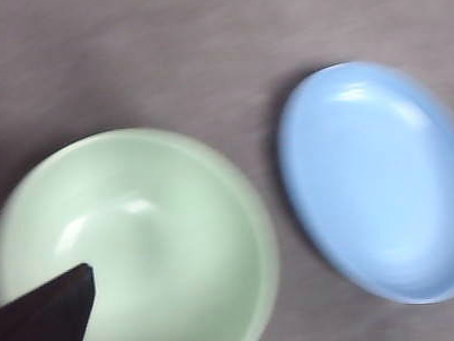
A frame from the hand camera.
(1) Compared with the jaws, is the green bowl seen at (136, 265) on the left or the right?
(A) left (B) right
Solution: A
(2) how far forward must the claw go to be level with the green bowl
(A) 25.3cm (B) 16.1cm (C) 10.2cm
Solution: B
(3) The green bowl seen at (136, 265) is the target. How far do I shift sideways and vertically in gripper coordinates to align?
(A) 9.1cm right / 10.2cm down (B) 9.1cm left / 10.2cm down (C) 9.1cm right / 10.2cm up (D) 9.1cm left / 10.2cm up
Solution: B
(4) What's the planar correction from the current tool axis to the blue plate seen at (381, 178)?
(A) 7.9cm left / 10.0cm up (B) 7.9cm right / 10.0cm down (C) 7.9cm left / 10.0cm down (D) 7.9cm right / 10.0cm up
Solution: B
